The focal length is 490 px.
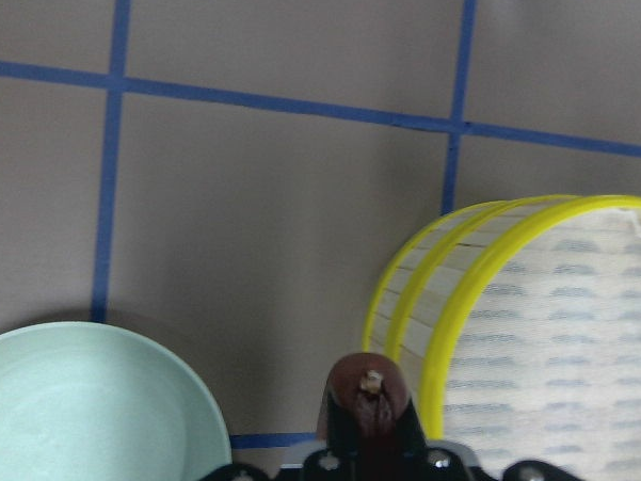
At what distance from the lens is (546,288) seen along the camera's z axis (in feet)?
0.913

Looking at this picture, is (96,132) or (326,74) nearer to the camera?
(96,132)

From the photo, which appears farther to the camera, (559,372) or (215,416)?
(215,416)

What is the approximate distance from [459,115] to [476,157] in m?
0.033

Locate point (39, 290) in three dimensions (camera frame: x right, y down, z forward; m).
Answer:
(-0.181, 0.032, 0.322)

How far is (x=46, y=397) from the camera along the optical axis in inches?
12.70

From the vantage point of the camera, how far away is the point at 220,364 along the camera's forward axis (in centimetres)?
34.1

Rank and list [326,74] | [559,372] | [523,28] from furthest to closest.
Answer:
[523,28] > [326,74] > [559,372]

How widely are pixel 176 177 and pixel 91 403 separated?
15.9 cm

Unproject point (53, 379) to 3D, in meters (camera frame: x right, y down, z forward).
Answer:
(-0.173, 0.090, 0.323)

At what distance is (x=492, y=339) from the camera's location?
0.276 metres

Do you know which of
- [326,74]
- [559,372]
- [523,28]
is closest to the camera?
[559,372]

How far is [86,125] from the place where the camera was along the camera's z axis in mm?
322

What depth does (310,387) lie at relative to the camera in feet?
1.158

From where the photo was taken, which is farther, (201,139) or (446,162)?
(446,162)

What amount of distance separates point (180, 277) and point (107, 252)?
0.163 feet

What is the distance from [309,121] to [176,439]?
0.777ft

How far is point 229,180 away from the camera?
0.338 metres

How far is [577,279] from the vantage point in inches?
11.11

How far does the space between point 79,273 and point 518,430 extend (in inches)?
11.37

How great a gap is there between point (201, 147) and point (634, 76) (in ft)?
1.116

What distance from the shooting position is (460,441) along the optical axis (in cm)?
27.5

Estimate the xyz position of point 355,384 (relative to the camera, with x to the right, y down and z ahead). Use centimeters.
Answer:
(1.0, 4.3, 14.6)
